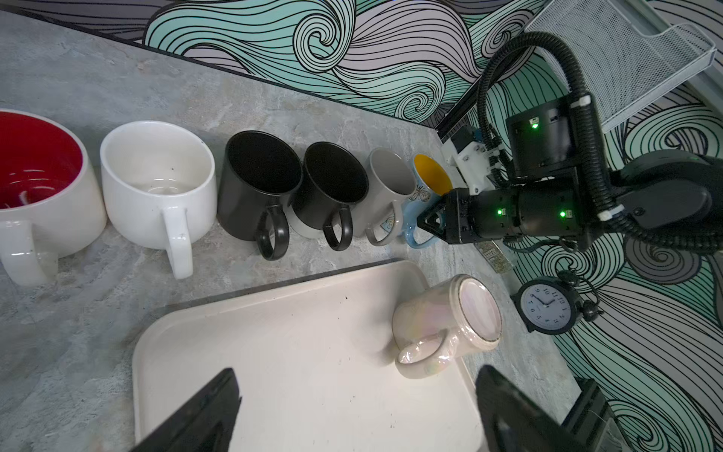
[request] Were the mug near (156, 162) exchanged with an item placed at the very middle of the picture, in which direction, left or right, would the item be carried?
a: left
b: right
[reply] a
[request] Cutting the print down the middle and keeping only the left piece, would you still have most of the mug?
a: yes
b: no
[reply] a
